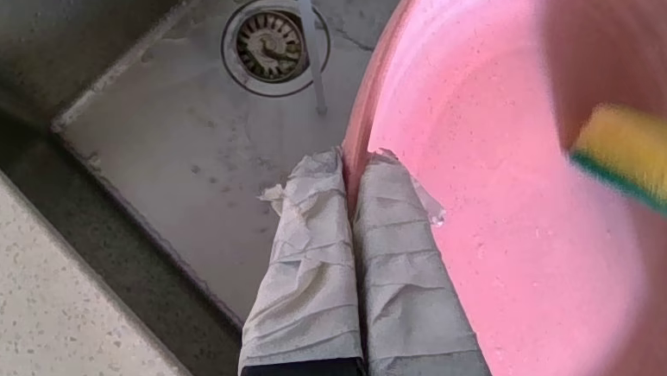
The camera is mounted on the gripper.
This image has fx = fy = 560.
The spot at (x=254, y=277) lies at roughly 58.6 cm from the camera.
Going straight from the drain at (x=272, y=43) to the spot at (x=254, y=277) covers 27.6 cm.
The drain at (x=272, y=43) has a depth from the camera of 65.8 cm.
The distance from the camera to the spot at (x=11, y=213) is 35.1 cm.
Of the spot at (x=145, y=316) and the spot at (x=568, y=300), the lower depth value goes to the spot at (x=568, y=300).
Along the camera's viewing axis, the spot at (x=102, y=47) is 58.9 cm out.
